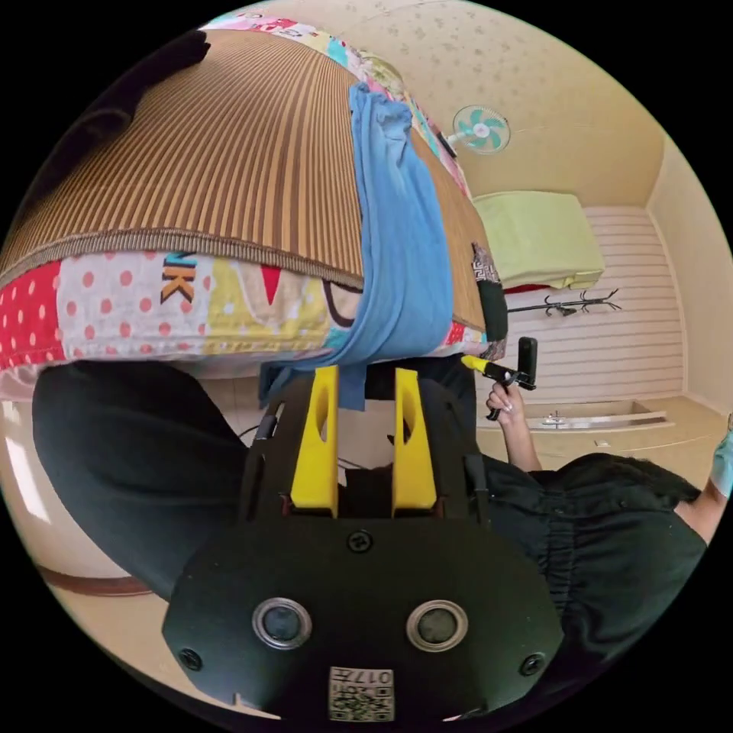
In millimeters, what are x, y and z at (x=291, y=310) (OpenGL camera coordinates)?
(-87, 72, -226)

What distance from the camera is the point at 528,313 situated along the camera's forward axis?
6.257 feet

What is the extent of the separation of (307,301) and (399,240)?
22.2 centimetres

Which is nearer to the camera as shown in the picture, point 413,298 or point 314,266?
point 314,266

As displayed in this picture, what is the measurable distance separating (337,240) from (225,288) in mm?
158

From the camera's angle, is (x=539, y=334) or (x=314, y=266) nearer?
(x=314, y=266)

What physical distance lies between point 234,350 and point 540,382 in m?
2.806

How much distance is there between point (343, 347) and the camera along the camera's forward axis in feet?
1.058

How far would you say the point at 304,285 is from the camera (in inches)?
8.91

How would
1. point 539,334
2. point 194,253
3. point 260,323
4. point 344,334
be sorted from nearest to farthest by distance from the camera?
point 194,253 → point 260,323 → point 344,334 → point 539,334

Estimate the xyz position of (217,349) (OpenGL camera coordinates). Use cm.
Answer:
(-15.6, 2.6, -18.7)

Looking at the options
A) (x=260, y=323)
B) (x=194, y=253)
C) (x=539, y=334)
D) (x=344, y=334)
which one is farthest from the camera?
(x=539, y=334)

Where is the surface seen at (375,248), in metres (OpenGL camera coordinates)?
(0.010, 0.191, -0.293)

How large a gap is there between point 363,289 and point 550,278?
230.3 centimetres

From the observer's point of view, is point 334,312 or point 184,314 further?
point 334,312

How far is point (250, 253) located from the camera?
165mm

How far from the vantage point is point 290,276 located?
0.210m

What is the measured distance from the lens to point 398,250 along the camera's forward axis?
0.334m

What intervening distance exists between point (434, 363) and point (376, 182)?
0.649 m

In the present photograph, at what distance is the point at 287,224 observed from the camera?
0.193m

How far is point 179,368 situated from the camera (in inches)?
9.34

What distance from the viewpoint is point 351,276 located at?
271 millimetres

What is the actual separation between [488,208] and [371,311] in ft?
7.339
